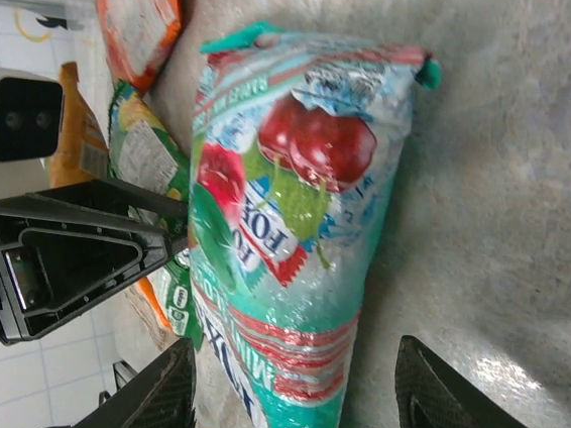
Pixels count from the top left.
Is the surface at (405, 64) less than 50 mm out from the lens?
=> No.
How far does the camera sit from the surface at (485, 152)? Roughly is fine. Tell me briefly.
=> The surface at (485, 152) sits about 91 mm away.
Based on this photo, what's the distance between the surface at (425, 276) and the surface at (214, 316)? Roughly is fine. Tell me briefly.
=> Somewhere around 90 mm.
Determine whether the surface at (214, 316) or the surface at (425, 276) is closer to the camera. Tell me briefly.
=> The closer one is the surface at (425, 276).
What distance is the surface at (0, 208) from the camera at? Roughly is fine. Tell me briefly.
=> Estimated at 174 mm.
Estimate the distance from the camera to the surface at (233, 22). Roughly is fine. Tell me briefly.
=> 186 mm, roughly.
